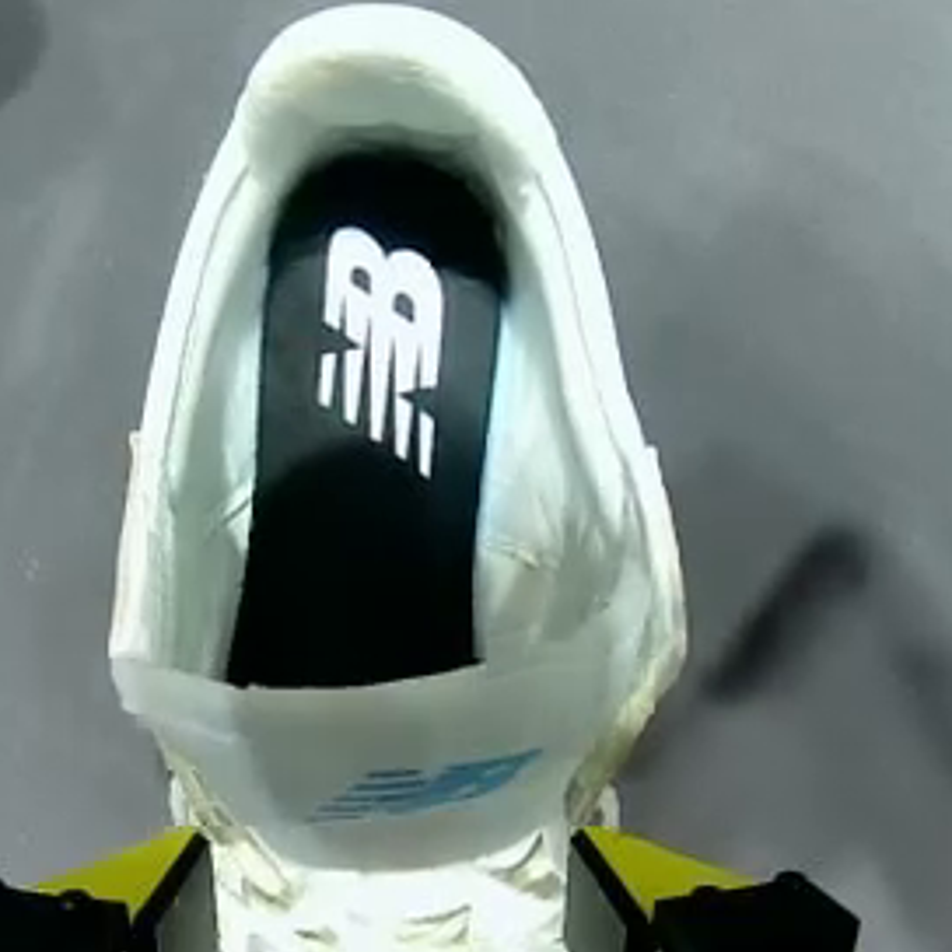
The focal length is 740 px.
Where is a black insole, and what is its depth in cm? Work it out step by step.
Position in the image: (386, 267)
Opposite edges: (260, 415), (483, 433)
Apparent span = √((483 − 260)² + (433 − 415)²) = 224 px
True span ≈ 5.3 cm
Distance = focal length × true span ÷ apparent span = 740 × 5.3 ÷ 224 = 17.5 cm
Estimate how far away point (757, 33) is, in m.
0.199
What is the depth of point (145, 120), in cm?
20.7
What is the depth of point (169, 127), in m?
0.207
